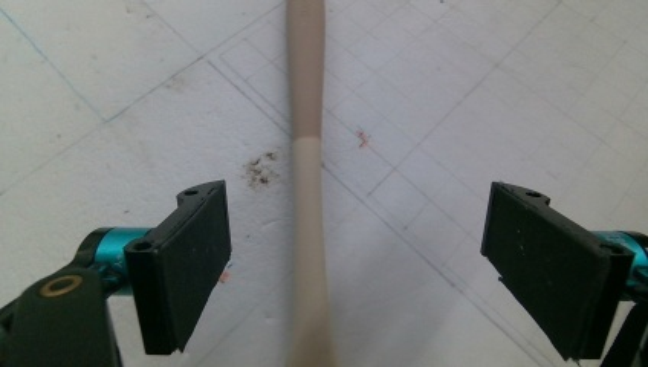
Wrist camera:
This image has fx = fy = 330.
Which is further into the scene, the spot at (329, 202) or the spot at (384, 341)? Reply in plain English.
Looks like the spot at (329, 202).
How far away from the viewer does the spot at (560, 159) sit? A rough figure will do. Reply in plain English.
About 18 cm.
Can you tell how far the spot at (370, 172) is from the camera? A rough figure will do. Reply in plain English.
The camera is 17 cm from the spot at (370, 172).
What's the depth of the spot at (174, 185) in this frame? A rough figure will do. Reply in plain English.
Around 16 cm.
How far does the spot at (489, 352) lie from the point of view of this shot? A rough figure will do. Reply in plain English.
Around 14 cm.
